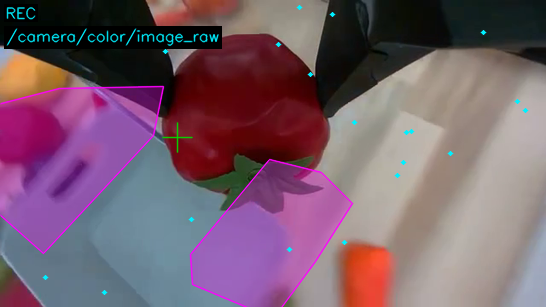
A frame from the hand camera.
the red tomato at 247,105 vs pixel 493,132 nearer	The red tomato at 247,105
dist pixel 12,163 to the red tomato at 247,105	32.0 centimetres
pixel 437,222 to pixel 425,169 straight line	4.7 centimetres
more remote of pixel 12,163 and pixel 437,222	Pixel 12,163
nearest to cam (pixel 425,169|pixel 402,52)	Pixel 402,52
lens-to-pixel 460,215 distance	23.3 centimetres
